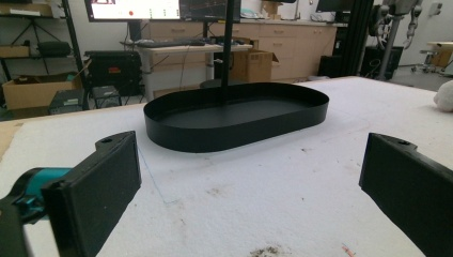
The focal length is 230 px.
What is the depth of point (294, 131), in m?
0.33
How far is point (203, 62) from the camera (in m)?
2.15
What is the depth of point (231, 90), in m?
0.43
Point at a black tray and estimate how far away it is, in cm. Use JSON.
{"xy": [238, 115], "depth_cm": 38.0}
